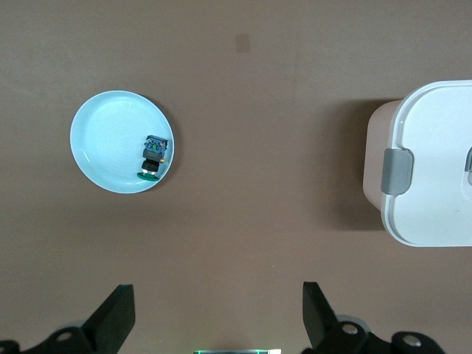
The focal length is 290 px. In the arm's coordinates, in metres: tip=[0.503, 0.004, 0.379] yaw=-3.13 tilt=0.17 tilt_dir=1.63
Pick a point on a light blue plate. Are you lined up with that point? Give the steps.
Light blue plate: at (112, 125)
Going straight down, the gripper lands at: (230, 161)
Offset right in the picture: about -0.212 m
Offset up in the picture: about 0.073 m
Picture right, in the arm's axes = (cos(yaw), sin(yaw)) = (cos(-3.13), sin(-3.13)) = (-1.000, -0.012)
Picture up, in the arm's axes = (-sin(yaw), cos(yaw)) = (0.012, -1.000)
Move = offset right * picture right + offset up * picture up = -0.212 * (-1.000, -0.012) + 0.073 * (0.012, -1.000) = (0.213, -0.070) m
Goal = tip + move = (0.503, 0.004) + (0.213, -0.070) = (0.716, -0.066) m
Distance to move = sqrt(0.213^2 + (-0.070)^2) = 0.224 m
Lined up (within 0.02 m)? 0.224 >= 0.02, so no
